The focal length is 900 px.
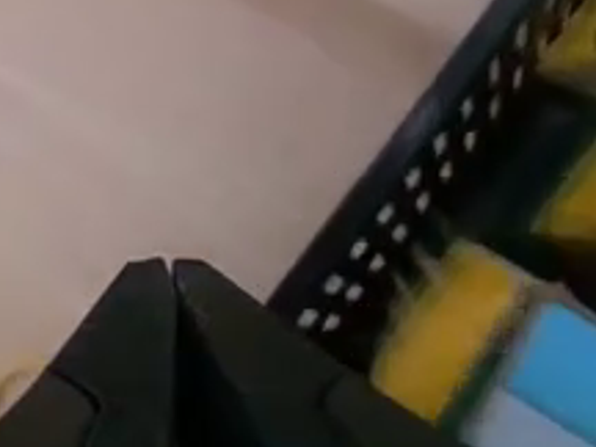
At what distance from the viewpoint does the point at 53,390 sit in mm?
70

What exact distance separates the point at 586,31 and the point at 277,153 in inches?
2.39

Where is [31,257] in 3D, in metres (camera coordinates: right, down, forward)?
(-0.058, 0.008, 0.191)

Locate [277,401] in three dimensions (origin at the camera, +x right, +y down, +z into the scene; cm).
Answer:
(-0.2, 1.4, 7.2)

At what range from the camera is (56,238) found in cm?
19.1

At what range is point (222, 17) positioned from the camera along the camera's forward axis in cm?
18.9

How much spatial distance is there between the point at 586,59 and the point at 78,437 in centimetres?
12.7

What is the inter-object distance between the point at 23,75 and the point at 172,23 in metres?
0.04

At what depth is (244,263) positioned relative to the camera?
188mm

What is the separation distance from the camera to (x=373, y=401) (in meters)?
0.07

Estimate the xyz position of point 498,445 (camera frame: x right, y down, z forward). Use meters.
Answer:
(0.016, 0.019, 0.083)

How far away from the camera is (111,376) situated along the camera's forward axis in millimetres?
73

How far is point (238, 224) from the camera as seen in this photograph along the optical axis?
0.19 m

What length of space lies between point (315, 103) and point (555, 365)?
111mm

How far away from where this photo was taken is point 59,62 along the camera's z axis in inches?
7.54

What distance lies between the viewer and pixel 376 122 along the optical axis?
0.19m

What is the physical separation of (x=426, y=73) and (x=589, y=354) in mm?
110
